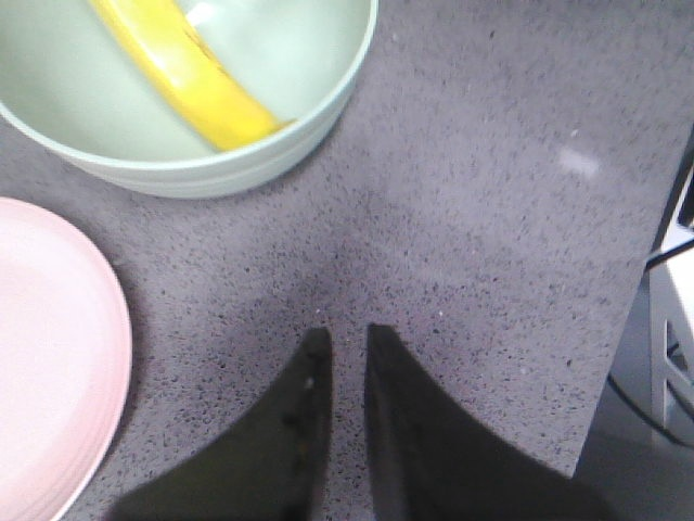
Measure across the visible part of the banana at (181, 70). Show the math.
True span ≈ 3.9 cm
Opposite edges: (158, 92), (207, 46)
Span in the image = √((207 − 158)² + (92 − 46)²) = 67 px
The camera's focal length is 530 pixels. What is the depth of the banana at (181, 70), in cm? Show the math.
Distance = focal length × true span / span in the image = 530 × 3.9 / 67 = 30.9 cm
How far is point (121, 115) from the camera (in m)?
0.320
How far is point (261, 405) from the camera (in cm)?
8.9
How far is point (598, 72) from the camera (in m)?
0.371
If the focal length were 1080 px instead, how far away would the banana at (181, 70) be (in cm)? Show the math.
Distance = focal length × true span / span in the image = 1080 × 3.9 / 67 = 62.9 cm
